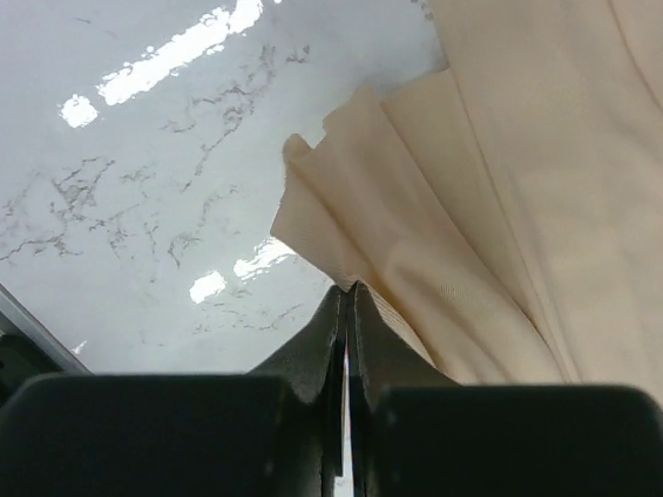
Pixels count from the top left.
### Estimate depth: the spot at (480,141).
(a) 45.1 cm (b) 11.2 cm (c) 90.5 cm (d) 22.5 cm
d

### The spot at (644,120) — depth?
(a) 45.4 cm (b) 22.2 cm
b

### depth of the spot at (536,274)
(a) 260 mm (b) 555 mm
a

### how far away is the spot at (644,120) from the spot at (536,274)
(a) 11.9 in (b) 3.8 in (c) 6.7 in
b

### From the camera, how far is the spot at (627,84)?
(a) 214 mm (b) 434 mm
a

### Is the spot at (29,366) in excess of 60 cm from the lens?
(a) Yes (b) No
b

